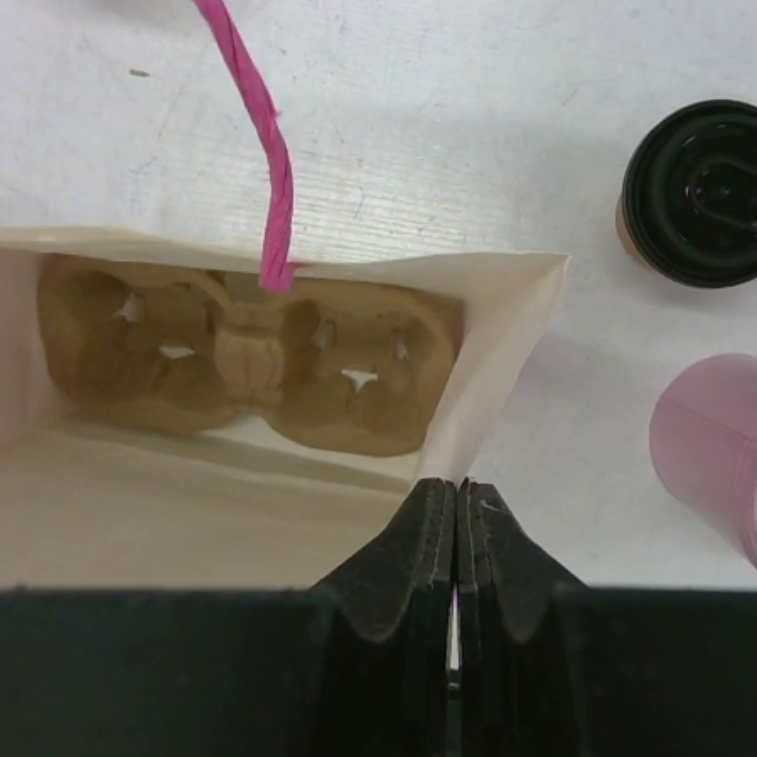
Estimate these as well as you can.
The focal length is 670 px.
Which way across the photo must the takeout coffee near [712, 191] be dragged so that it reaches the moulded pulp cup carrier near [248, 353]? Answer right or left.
left
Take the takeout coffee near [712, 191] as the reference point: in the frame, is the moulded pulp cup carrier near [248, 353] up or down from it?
down
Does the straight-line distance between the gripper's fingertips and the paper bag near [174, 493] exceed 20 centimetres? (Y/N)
Y
